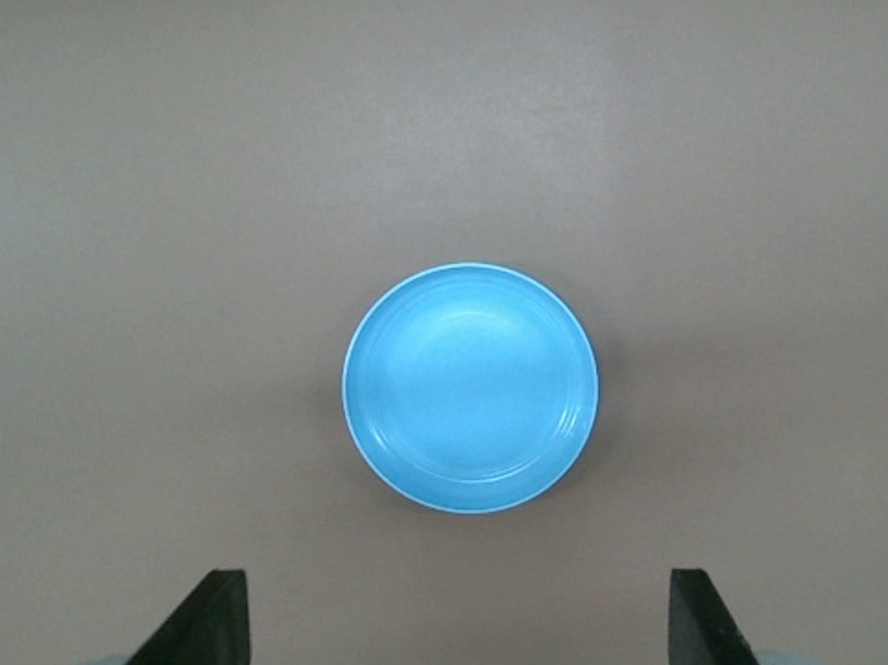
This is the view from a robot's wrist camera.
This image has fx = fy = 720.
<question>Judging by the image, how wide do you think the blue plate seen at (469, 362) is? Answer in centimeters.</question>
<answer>19.6 cm</answer>
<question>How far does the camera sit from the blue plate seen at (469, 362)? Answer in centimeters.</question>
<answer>57.2 cm</answer>
